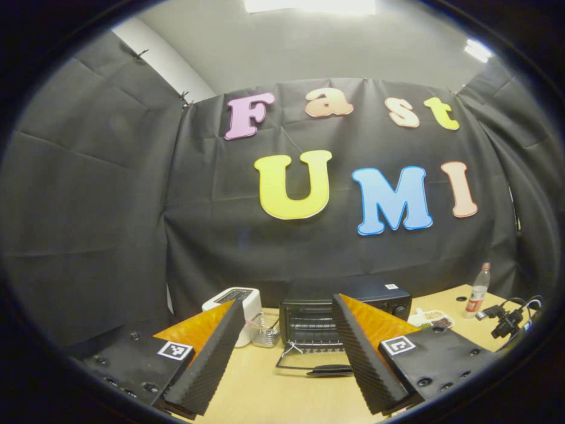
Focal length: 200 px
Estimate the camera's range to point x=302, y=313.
0.626 meters
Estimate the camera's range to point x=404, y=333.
0.069 meters
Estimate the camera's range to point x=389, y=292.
0.426 meters
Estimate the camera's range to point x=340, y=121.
0.891 meters
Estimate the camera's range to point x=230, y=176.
0.919 meters
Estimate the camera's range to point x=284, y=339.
0.453 meters
